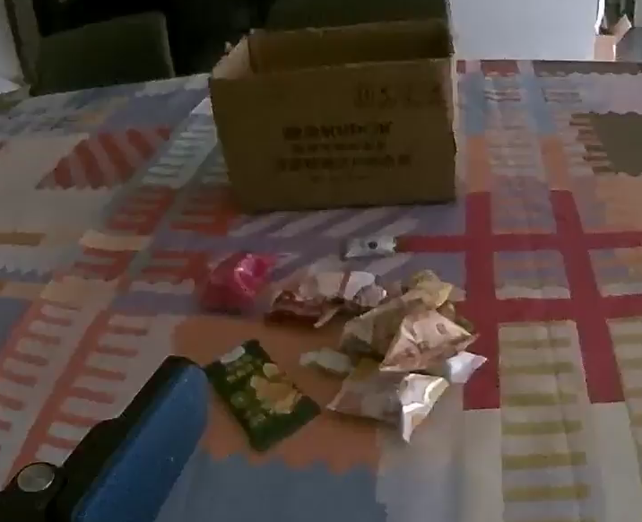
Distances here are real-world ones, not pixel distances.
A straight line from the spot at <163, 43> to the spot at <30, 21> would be 1289 millimetres long.
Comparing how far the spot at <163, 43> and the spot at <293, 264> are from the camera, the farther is the spot at <163, 43>.
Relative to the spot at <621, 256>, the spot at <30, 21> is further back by 1461 millimetres.
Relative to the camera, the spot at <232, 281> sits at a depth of 464 millimetres.
